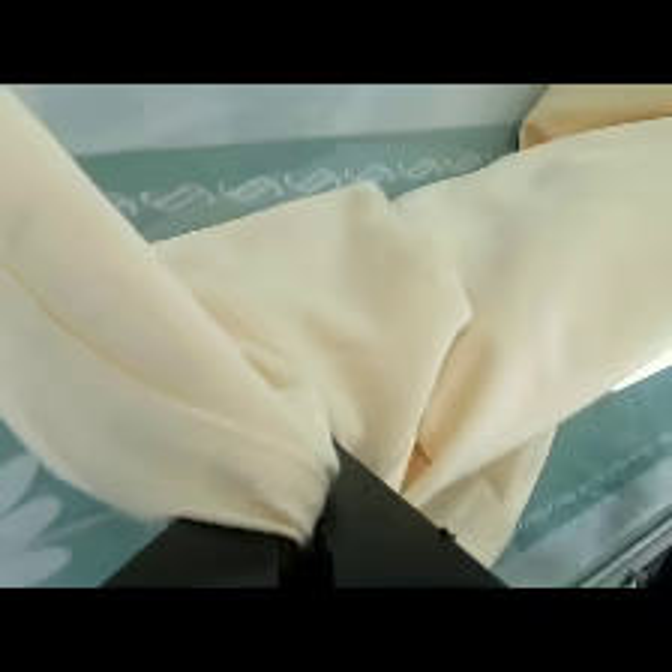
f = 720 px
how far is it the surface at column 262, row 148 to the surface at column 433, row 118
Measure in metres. Straight line: 0.112 m.
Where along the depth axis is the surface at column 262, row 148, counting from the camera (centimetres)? Estimated at 31.8 cm.
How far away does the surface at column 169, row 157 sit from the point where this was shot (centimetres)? Estimated at 29.2 cm.
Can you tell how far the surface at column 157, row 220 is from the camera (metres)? About 0.292 m from the camera.
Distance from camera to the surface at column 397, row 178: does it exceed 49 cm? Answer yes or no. No.
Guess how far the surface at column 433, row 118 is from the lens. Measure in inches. Somewhere near 15.0 in.
